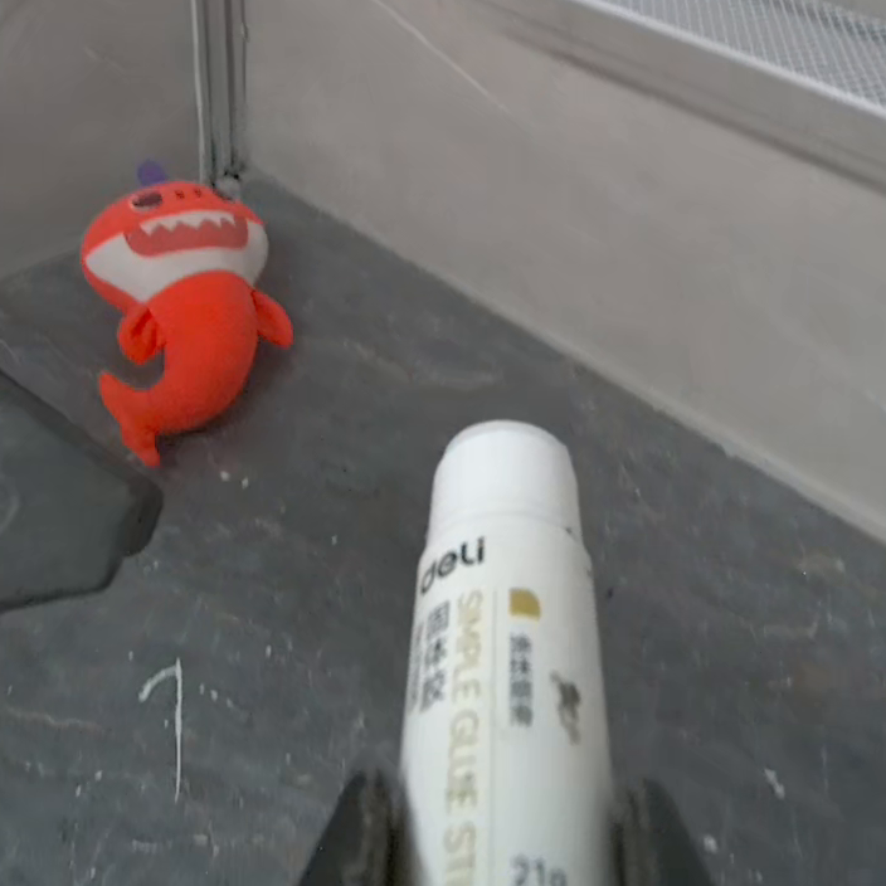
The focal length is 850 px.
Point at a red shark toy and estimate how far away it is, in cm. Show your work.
Pixel: (185, 311)
Edges: (146, 185), (213, 419)
Apparent size = √((213 - 146)² + (419 - 185)²) = 243 px
True size ≈ 17.1 cm
Depth = focal length · true size / apparent size = 850 · 17.1 / 243 = 59.8 cm
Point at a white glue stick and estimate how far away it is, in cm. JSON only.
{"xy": [502, 651], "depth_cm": 9.8}
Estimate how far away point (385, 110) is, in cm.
75.8
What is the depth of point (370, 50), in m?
0.74
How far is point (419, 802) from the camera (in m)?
0.09
